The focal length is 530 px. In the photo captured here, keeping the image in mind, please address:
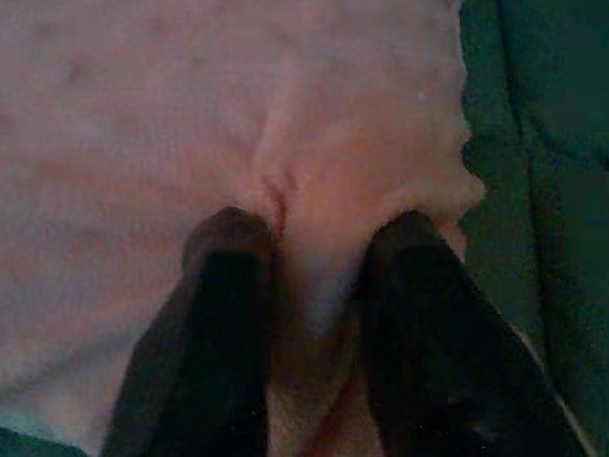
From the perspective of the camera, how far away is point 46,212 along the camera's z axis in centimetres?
10.3

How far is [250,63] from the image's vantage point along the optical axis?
11.8cm

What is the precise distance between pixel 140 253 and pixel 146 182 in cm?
1.5

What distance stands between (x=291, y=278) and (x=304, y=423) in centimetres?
2.5

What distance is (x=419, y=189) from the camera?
0.291ft

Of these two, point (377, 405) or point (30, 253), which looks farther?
point (30, 253)

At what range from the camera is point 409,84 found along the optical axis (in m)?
0.12

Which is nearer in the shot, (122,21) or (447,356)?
(447,356)

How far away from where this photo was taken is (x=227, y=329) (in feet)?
0.21

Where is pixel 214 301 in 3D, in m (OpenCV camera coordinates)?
(-0.011, 0.009, 0.066)

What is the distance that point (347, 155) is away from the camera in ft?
0.30

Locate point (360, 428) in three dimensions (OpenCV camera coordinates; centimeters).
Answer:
(0.9, 3.3, 9.2)

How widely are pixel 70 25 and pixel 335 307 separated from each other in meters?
0.10

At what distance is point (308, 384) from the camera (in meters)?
0.09

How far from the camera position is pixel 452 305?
0.222 feet

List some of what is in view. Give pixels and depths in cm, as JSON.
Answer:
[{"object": "pillow", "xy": [114, 77], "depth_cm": 11.9}]

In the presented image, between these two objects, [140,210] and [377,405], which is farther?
[140,210]

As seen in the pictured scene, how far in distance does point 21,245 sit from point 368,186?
68 millimetres
